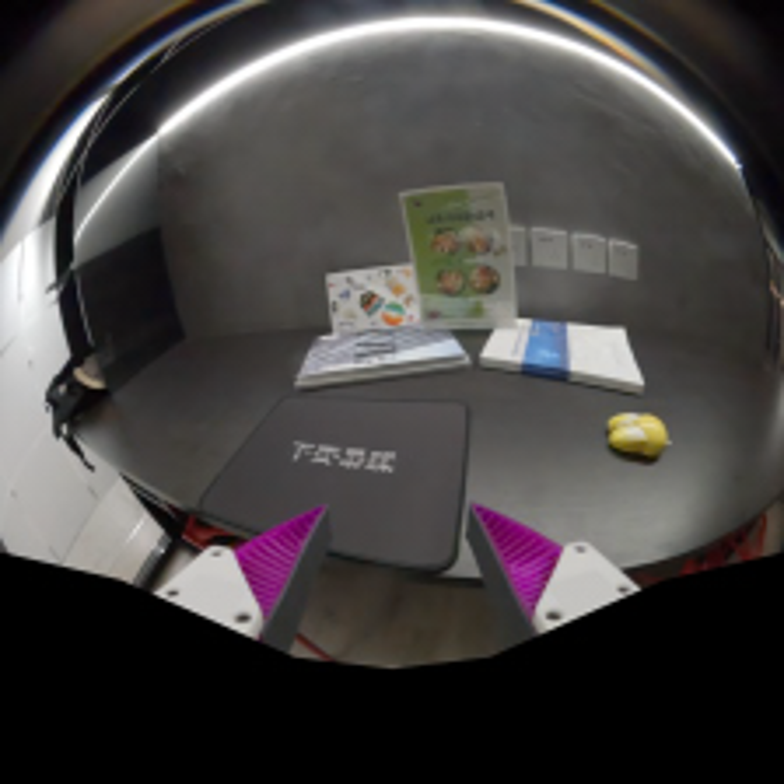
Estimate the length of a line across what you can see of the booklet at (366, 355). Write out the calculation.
True span ≈ 30.6 cm
Opposite edges: (303, 364), (459, 343)
Apparent span = √((459 − 303)² + (364 − 343)²) = 157 px
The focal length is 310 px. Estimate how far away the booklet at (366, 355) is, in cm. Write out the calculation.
Distance from the camera = focal length × true span / apparent span = 310 × 30.6 / 157 = 60.4 cm
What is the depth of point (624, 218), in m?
0.465
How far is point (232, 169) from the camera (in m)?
0.615
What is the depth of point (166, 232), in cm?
75.8
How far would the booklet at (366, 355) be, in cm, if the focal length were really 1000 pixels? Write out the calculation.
Distance from the camera = focal length × true span / apparent span = 1000 × 30.6 / 157 = 194.9 cm
